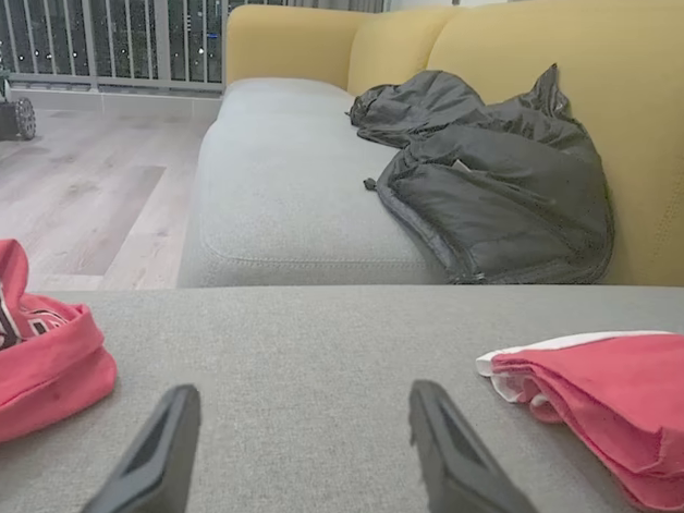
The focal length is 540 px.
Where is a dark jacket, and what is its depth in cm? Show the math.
Position in the image: (492, 184)
Edges: (367, 182), (602, 173)
Span in the image = √((602 - 367)² + (182 - 173)²) = 235 px
Actual span ≈ 31.8 cm
Distance = focal length × actual span / span in the image = 540 × 31.8 / 235 = 73.1 cm
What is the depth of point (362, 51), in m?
2.33
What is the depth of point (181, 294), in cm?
47.2
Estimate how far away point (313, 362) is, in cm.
36.1
